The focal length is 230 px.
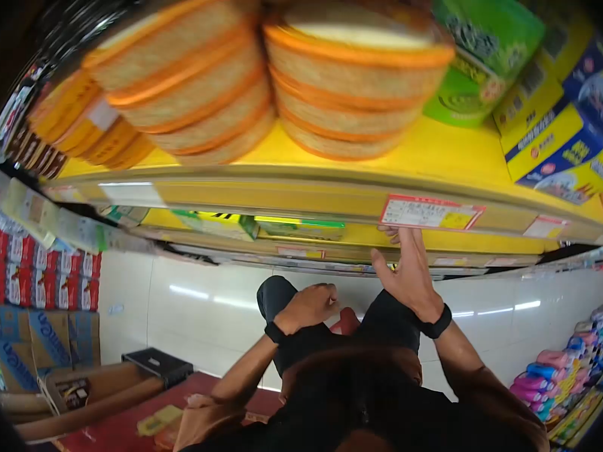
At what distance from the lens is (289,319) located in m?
0.392

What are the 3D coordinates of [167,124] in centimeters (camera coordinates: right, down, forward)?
(-7.4, -5.6, 10.4)

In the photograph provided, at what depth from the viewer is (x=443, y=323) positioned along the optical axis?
28.8 cm

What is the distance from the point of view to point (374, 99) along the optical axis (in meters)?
0.094

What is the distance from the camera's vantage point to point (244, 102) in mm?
124

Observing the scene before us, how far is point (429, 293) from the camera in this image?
0.301 meters

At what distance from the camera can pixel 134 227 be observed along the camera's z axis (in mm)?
460

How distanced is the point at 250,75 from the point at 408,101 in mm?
87

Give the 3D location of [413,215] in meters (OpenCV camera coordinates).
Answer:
(0.093, -0.008, 0.176)

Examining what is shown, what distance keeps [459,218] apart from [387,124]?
0.117 meters

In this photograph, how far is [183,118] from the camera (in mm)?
104

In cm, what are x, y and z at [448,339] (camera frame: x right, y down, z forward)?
(22.9, 17.9, 27.6)

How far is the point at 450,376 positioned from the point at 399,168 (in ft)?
1.262

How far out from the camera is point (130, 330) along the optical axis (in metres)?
1.008

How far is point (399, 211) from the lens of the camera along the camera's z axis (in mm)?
174

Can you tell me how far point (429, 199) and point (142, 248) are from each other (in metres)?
0.581
